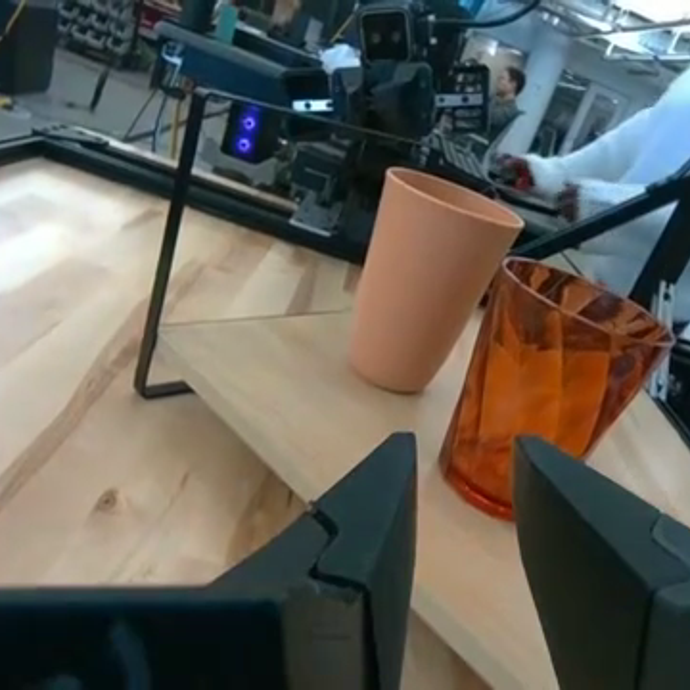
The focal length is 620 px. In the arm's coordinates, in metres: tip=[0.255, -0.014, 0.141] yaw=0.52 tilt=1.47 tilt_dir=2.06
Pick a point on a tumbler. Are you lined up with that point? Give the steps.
Tumbler: pixel (547, 391)
Going straight down, the gripper lands: below the picture
Error right in the picture ≈ 0.080 m
Error up in the picture ≈ 0.172 m
Picture right, in the arm's axes = (cos(yaw), sin(yaw)) = (cos(0.52), sin(0.52)) = (0.868, 0.497)
Picture up, in the arm's axes = (-sin(yaw), cos(yaw)) = (-0.497, 0.868)
Move = error right * picture right + error up * picture up = 0.080 * (0.868, 0.497) + 0.172 * (-0.497, 0.868) = (-0.016, 0.189) m
Target = tip + move = (0.255, -0.014) + (-0.016, 0.189) = (0.239, 0.175) m
Length of the move = sqrt((-0.016)^2 + 0.189^2) = 0.190 m
Lined up (within 0.02 m)? 0.190 >= 0.02, so no
